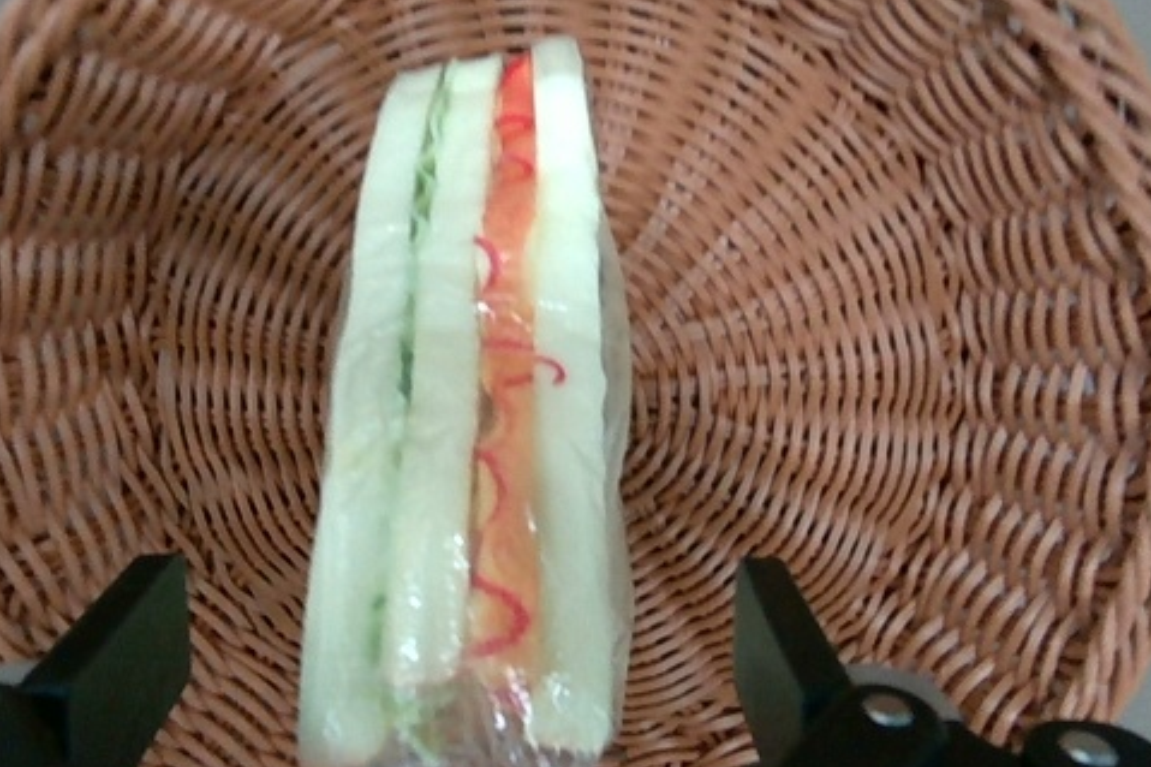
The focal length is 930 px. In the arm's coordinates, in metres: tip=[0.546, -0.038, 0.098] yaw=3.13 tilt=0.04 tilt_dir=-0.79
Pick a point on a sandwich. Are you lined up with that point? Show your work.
Sandwich: at (474, 453)
Where the gripper would land: (468, 570)
Error right in the image ≈ 0.003 m
Error up in the image ≈ 0.022 m
Image right, in the arm's axes = (cos(yaw), sin(yaw)) = (cos(3.13), sin(3.13)) = (-1.000, 0.012)
Image up, in the arm's axes = (-sin(yaw), cos(yaw)) = (-0.012, -1.000)
Move = error right × image right + error up × image up = 0.003 × (-1.000, 0.012) + 0.022 × (-0.012, -1.000) = (-0.003, -0.022) m
Goal = tip + move = (0.546, -0.038) + (-0.003, -0.022) = (0.543, -0.060) m
Distance to move = √((-0.003)² + (-0.022)²) = 0.022 m
Lined up (within 0.02 m)? 0.022 ≥ 0.02, so no
